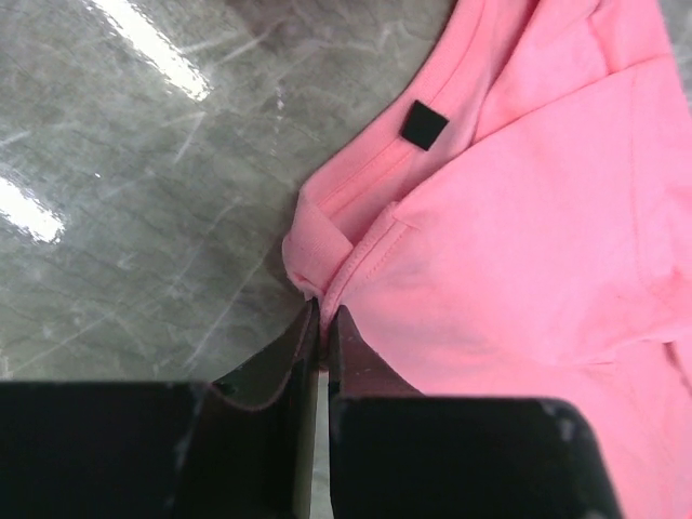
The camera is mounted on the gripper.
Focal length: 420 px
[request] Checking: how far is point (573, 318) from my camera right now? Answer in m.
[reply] 0.245
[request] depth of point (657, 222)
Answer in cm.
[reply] 25.2
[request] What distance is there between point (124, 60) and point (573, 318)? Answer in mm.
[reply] 252
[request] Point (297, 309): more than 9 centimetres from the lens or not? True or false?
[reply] true
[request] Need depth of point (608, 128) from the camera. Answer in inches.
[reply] 8.8
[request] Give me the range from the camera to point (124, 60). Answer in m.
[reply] 0.132
